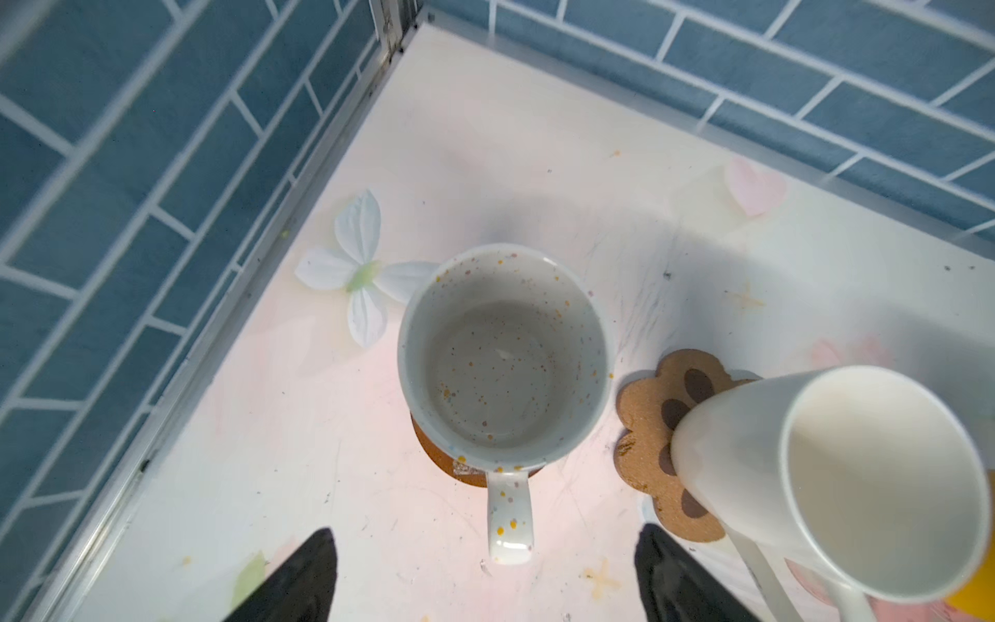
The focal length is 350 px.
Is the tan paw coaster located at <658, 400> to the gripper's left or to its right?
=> right
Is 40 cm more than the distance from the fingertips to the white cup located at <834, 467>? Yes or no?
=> yes
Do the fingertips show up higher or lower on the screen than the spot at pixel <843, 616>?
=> higher
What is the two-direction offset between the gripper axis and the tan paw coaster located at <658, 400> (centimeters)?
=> 12.1 cm to the right, 6.4 cm down
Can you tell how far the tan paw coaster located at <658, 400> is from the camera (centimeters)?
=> about 24.5 cm
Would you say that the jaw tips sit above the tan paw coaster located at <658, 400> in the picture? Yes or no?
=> no
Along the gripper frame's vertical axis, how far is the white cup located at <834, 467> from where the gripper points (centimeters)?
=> 5.0 cm down
